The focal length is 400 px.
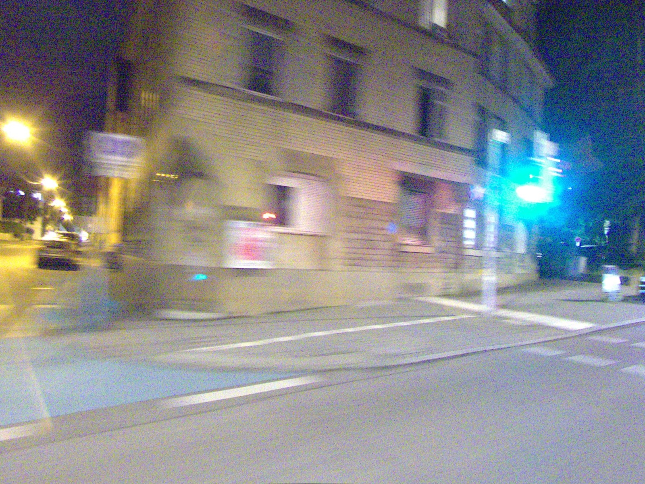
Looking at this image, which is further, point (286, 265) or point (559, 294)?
point (559, 294)

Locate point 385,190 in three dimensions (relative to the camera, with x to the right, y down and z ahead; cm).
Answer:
(177, -139, 1134)

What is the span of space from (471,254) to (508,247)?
341 centimetres

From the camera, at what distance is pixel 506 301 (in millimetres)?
11701

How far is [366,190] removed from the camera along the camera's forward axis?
11.0 m

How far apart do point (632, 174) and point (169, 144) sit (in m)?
20.8

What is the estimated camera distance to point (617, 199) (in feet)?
65.8

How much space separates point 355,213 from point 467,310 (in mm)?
3657

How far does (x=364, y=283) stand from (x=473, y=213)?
6.43 m

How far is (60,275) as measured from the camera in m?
16.2

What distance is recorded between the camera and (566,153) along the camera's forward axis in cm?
2181

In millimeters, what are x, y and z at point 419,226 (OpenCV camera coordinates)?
(3136, -492, 12966)

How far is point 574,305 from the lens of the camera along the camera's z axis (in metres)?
11.0

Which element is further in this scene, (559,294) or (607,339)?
(559,294)

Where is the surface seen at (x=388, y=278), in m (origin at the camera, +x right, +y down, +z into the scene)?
(1.85, 0.99, 11.31)

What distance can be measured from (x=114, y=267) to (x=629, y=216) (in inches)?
1156

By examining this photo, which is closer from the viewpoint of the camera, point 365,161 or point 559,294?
point 365,161

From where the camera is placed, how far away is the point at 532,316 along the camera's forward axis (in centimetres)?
915

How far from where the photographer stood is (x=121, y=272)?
56.9 feet

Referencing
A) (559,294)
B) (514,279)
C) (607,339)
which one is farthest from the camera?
(514,279)

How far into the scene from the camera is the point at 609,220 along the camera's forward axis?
2154 centimetres

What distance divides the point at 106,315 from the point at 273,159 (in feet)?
16.4

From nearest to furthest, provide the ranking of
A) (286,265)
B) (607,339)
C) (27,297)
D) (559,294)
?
(607,339)
(286,265)
(27,297)
(559,294)
